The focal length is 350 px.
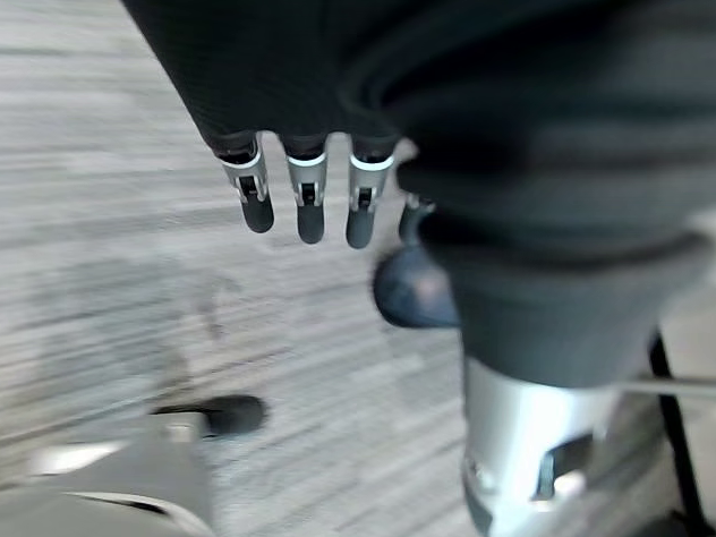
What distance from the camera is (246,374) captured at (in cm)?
54.1

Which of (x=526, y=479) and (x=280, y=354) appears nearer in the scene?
(x=526, y=479)

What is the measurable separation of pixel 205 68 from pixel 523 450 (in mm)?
104

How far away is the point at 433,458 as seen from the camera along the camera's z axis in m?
0.653

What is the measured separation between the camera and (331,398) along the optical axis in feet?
1.928

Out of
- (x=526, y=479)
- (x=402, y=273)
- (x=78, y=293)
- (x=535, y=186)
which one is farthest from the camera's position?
(x=402, y=273)

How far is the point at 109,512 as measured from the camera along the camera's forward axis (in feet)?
0.625

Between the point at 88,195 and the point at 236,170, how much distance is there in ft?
1.592

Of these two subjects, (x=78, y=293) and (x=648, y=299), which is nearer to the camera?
(x=648, y=299)

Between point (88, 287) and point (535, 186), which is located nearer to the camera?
point (535, 186)

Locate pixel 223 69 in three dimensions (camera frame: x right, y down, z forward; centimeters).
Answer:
(-2.6, -3.8, 7.1)

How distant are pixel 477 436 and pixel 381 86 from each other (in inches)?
3.08

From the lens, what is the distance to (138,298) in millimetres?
505

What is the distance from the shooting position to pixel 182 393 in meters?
0.504

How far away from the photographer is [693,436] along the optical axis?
0.966m

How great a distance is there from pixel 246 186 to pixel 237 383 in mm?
447

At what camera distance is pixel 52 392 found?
0.451 meters

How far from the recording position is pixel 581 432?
0.069 m

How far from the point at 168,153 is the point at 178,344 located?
11.27 inches

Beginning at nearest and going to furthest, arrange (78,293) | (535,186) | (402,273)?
(535,186), (78,293), (402,273)

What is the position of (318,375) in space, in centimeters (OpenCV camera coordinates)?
(-6.5, 18.0, 58.6)

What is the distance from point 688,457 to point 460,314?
4.669 feet

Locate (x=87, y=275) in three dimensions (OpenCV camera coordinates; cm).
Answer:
(-36.4, 1.1, 48.8)
